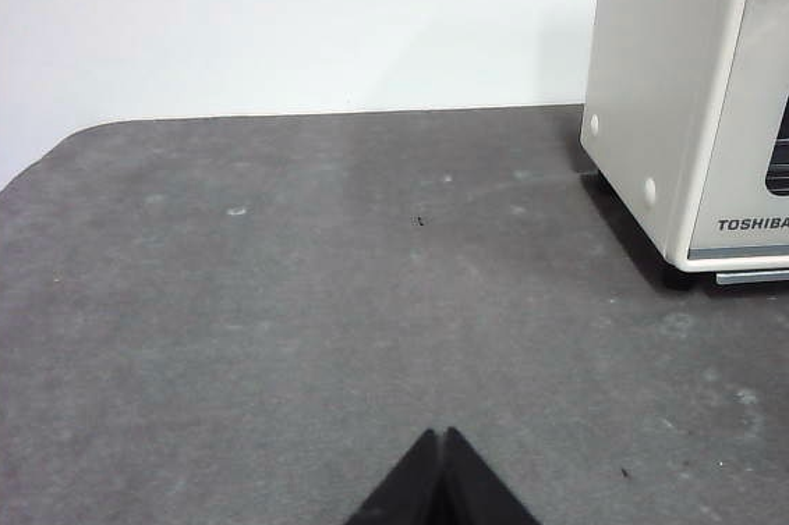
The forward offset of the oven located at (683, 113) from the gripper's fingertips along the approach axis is 238 mm.
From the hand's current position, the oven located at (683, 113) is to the right.
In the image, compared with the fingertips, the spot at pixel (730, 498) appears lower.
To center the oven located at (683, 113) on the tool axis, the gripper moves 124 mm to the right and 43 mm up.
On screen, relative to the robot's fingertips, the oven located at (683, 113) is higher.
